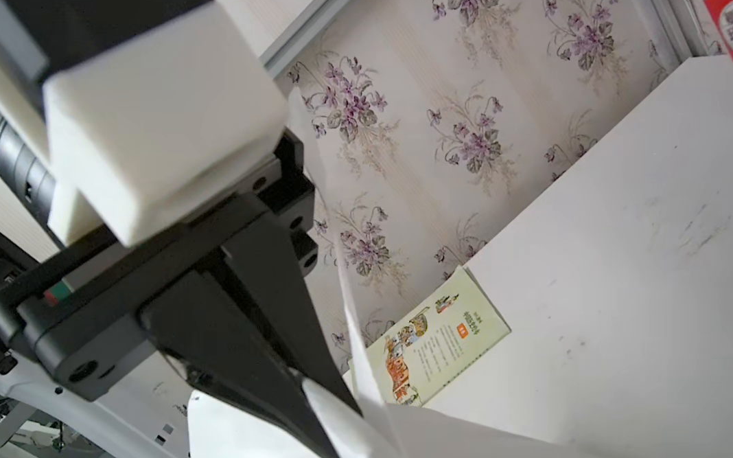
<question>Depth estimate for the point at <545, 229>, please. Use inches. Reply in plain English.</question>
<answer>In camera coordinates, the point at <545, 229> has a depth of 24.0 inches.</answer>
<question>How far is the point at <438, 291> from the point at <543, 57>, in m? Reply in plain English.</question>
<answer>In the real scene, the point at <438, 291> and the point at <543, 57> are separated by 0.359 metres, point to point.</answer>
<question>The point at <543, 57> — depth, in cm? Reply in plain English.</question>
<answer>The estimated depth of the point at <543, 57> from the camera is 70.2 centimetres.</answer>
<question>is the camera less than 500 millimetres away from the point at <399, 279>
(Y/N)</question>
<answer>N.</answer>
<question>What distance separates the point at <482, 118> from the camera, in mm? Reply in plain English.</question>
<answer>The point at <482, 118> appears at a camera distance of 713 millimetres.</answer>
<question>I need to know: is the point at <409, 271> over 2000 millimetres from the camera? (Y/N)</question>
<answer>N.</answer>
